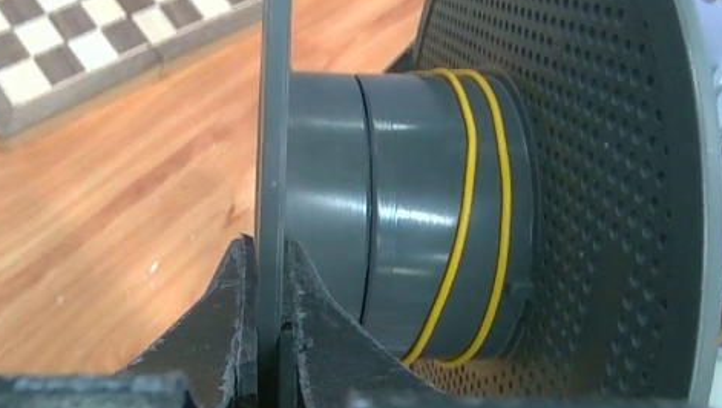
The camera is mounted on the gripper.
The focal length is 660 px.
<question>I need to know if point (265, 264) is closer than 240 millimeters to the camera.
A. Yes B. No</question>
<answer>A</answer>
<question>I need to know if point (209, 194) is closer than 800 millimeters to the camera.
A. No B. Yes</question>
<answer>B</answer>
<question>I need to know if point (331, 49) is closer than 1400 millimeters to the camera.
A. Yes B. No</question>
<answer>A</answer>
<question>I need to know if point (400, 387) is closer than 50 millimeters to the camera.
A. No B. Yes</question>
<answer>A</answer>
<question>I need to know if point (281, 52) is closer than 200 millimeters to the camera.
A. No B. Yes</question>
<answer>B</answer>
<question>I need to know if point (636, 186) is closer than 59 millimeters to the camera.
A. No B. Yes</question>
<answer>A</answer>
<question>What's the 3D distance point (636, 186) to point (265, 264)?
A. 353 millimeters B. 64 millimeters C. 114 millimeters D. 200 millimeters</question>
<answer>B</answer>
